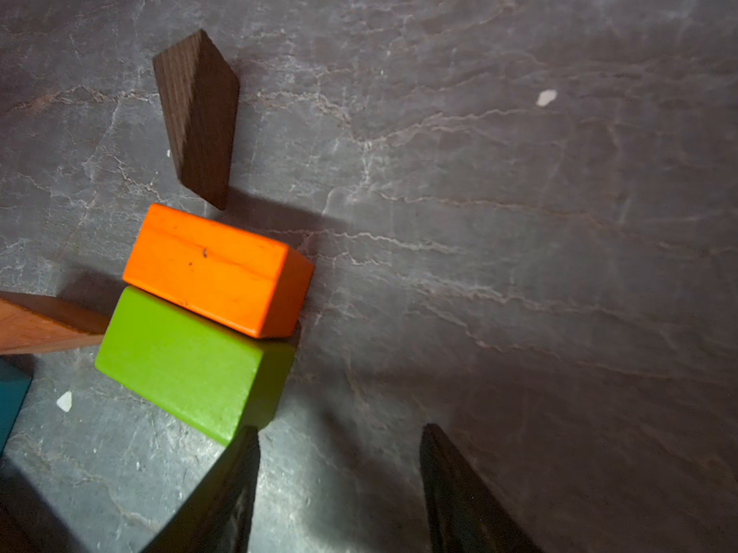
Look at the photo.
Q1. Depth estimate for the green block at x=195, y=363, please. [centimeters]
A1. Depth: 9.6 centimeters.

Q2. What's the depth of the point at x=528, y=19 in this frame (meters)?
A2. 0.133 meters, roughly.

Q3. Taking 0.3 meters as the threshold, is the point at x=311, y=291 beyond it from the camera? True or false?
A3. False

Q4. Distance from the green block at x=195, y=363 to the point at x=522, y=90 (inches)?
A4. Somewhere around 6.0 inches.

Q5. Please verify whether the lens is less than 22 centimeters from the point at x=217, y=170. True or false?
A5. True

